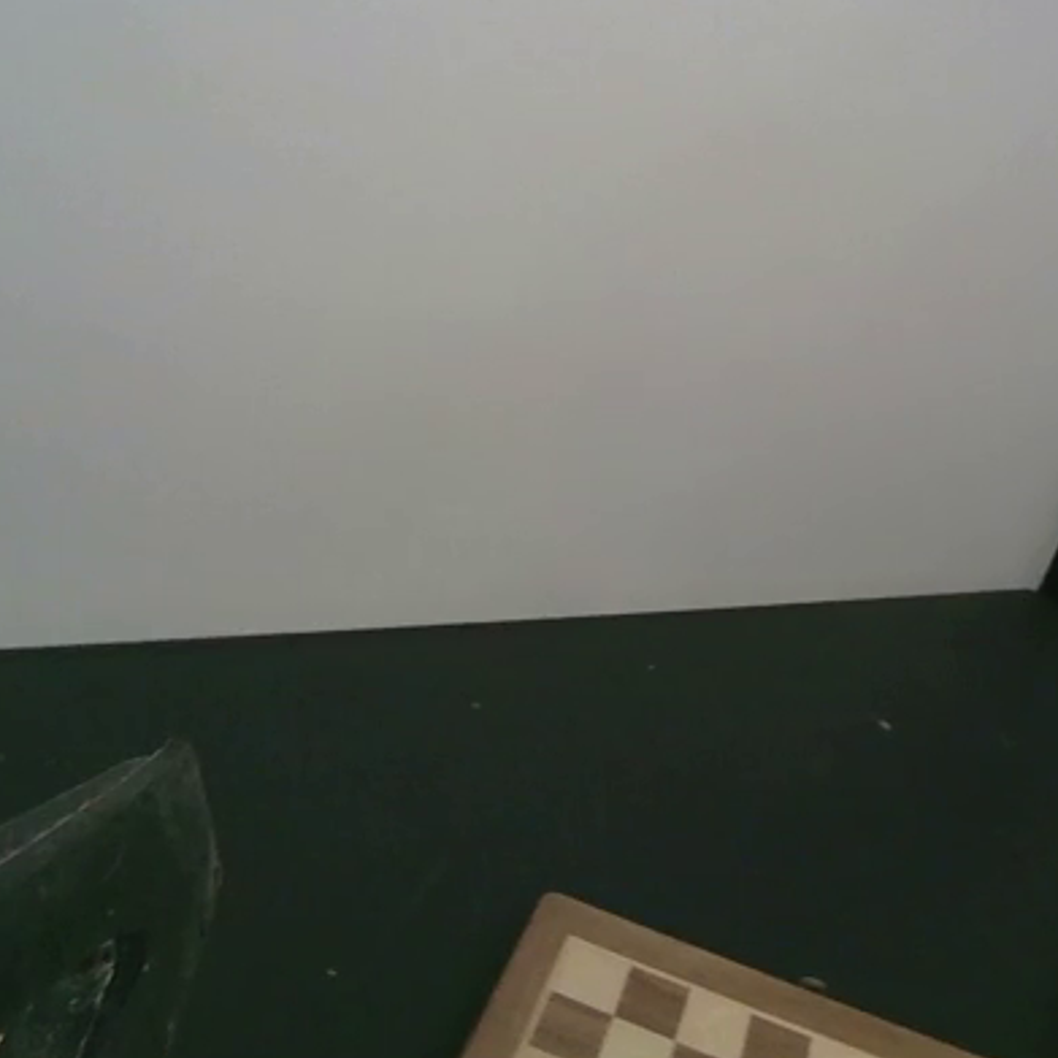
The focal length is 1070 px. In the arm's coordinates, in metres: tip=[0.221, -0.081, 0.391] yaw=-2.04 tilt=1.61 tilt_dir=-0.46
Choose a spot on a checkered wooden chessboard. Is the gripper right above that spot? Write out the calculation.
Checkered wooden chessboard: at (607, 1010)
Spot straight below the gripper: below the picture
Error right in the picture ≈ 0.048 m
Error up in the picture ≈ 0.268 m
Picture right, in the arm's axes = (cos(yaw), sin(yaw)) = (cos(-2.04), sin(-2.04)) = (-0.452, -0.892)
Picture up, in the arm's axes = (-sin(yaw), cos(yaw)) = (0.892, -0.452)
Move = error right * picture right + error up * picture up = 0.048 * (-0.452, -0.892) + 0.268 * (0.892, -0.452) = (0.217, -0.164) m
New position = tip + move = (0.221, -0.081) + (0.217, -0.164) = (0.438, -0.245) m
Distance to move = sqrt(0.217^2 + (-0.164)^2) = 0.272 m
Lined up (within 0.02 m)? 0.272 >= 0.02, so no
